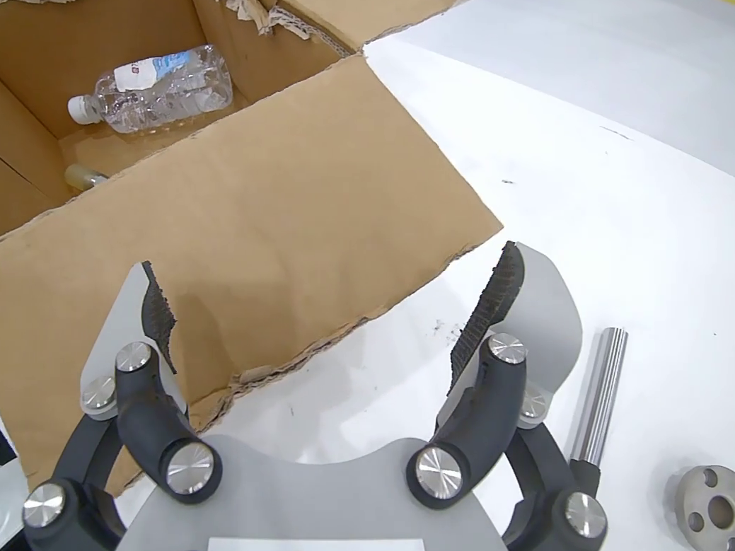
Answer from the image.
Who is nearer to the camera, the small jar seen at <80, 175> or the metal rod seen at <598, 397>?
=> The metal rod
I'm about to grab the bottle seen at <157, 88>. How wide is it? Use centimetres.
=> Approx. 7.3 centimetres
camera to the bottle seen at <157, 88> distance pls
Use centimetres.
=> Approx. 35.3 centimetres
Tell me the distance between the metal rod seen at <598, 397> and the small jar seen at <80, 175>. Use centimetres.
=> Approx. 51.1 centimetres
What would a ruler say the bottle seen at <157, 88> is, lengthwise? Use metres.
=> Approx. 0.180 metres
